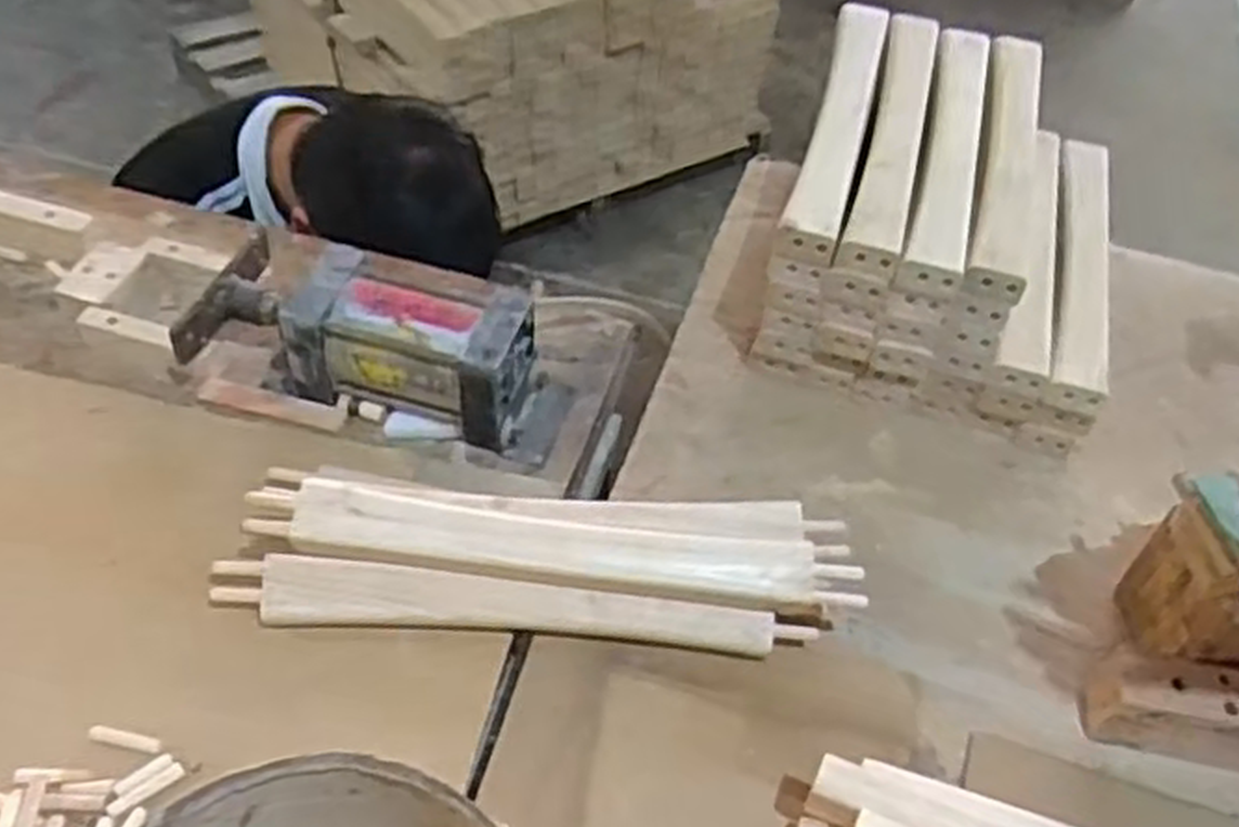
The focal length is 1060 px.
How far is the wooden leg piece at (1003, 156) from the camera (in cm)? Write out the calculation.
Edges: (1025, 40), (991, 300)
Physical size: about 23.0 cm
Size in pixels = sqrt((1025 - 991)^2 + (300 - 40)^2) = 262 px
Distance from the camera = focal length * physical size / size in pixels = 1060 * 23.0 / 262 = 93.1 cm
